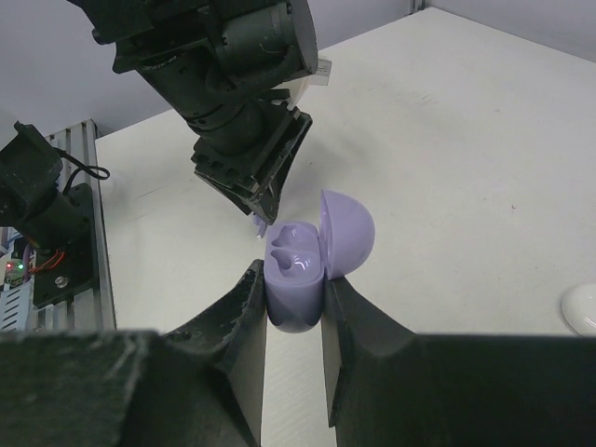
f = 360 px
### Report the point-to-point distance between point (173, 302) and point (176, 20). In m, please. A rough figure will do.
0.25

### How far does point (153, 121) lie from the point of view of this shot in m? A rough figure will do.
0.62

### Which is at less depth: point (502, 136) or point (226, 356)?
point (226, 356)

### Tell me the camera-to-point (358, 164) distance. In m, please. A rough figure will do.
0.45

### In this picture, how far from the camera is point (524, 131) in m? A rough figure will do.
0.44

